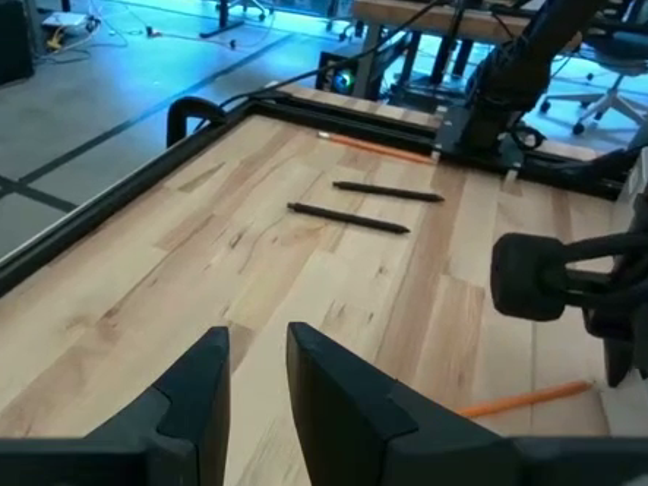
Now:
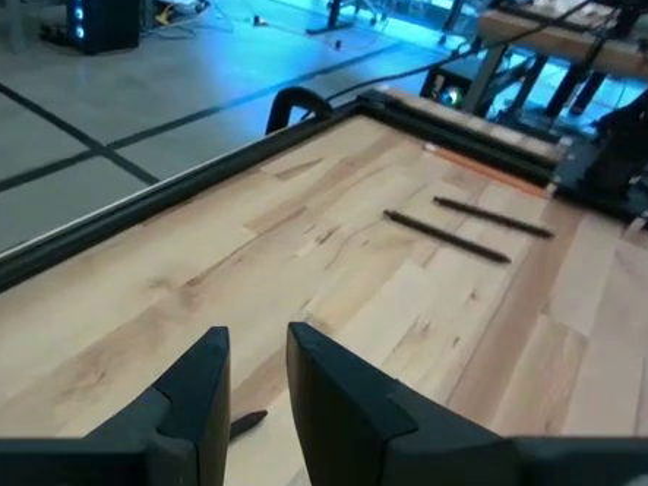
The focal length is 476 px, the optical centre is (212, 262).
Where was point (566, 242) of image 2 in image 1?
[455, 203]
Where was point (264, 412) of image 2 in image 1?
hidden
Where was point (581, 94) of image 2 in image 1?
[457, 59]
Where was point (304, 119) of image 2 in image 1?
[200, 127]
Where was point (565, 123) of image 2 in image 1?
[448, 88]
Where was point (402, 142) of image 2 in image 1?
[298, 134]
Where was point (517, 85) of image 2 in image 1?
[401, 59]
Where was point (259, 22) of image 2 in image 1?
[152, 33]
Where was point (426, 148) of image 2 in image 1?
[320, 136]
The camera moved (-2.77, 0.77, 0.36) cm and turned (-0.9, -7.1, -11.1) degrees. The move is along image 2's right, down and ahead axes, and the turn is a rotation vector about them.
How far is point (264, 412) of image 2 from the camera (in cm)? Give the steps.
Same point in image 1: hidden, so can't triangulate
Depth ≈ 33.8 cm
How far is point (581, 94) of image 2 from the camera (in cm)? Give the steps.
Same point in image 1: (457, 59)
Lens distortion: small
With the camera's turn undone = (457, 59) rotated by (0.9, 7.1, 11.1) degrees = (579, 95)
Parallax in x = 579 - 581 = -2 px, too small to triangulate
Depth ≈ 320.1 cm
